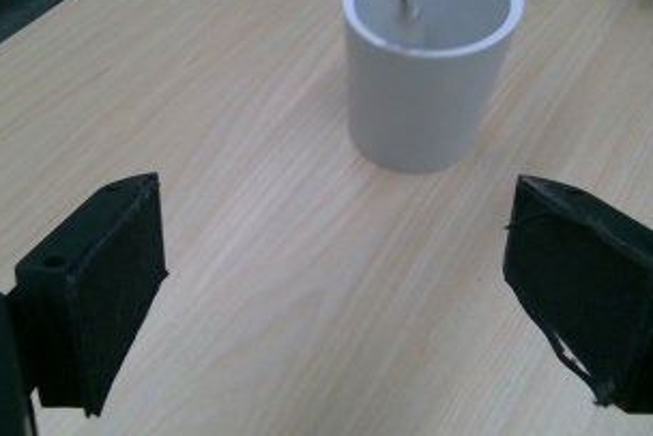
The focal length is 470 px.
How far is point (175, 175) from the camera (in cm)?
30.7
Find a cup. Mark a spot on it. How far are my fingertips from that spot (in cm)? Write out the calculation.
Where the fingertips would meet: pixel (334, 209), depth ~ 11.4 cm
Cup: pixel (424, 82), depth ~ 22.2 cm
Forward = object depth - fingertip depth = 22.2 - 11.4 = 10.8 cm
Right of the fingertips ~ 5.2 cm
Down from the fingertips ~ -5.3 cm
Straight-line distance = sqrt(forward**2 + right**2 + down**2) = sqrt(10.8**2 + 5.2**2 + (-5.3)**2) = 13.1 cm
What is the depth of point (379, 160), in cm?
28.8
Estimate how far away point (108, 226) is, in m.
0.077
